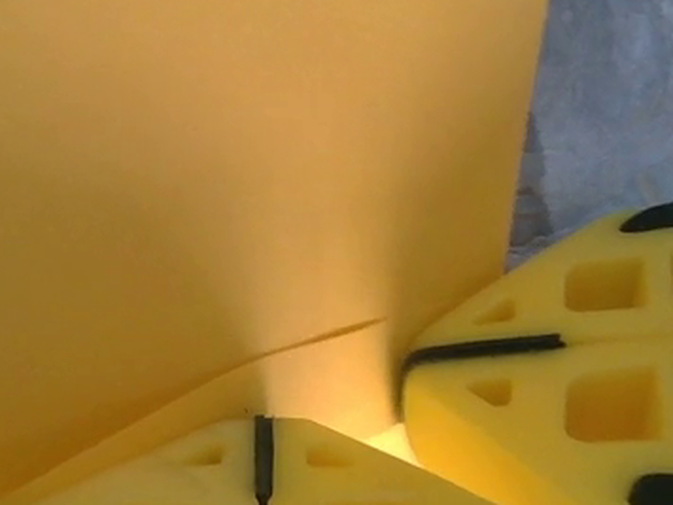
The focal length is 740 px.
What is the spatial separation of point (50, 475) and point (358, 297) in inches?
1.73

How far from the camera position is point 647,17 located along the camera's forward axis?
0.126 metres

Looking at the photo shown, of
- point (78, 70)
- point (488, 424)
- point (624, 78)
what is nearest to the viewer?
point (78, 70)

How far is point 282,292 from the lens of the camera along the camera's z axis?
9.2cm

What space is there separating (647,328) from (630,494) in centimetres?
2.3

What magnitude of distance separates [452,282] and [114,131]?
2.33 inches

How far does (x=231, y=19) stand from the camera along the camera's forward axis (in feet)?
0.248

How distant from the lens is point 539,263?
112mm

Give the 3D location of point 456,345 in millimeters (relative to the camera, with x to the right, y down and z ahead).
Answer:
(16, 12, 105)

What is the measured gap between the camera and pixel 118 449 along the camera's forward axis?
0.083 m

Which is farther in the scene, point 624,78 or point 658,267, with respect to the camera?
point 624,78

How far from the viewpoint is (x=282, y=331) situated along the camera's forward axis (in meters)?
0.094

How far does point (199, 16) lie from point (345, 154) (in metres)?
0.027

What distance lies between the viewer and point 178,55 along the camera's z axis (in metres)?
0.073

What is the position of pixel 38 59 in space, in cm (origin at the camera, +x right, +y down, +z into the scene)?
(-2.7, -1.7, 6.4)

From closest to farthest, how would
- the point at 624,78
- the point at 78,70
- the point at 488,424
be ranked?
the point at 78,70 < the point at 488,424 < the point at 624,78

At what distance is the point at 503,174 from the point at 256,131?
0.046 metres

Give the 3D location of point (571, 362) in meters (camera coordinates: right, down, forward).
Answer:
(0.028, 0.013, 0.096)

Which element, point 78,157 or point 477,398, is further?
point 477,398

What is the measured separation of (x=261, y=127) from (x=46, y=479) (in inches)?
1.75

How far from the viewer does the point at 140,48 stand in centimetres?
7.0

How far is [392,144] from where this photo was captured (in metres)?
0.096

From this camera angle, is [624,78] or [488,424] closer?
[488,424]
